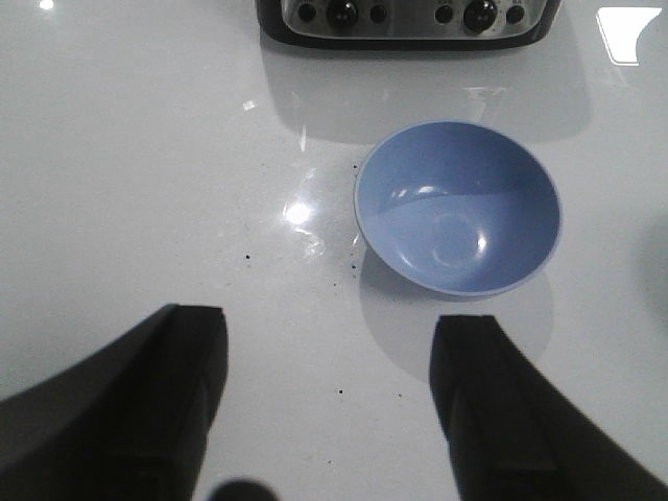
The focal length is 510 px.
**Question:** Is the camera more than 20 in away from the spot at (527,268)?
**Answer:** no

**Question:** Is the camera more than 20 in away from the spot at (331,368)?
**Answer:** no

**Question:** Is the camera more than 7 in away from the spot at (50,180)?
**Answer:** yes

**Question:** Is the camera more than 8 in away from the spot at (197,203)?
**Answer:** yes

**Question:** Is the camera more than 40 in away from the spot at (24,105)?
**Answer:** no

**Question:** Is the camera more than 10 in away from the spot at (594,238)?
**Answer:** yes

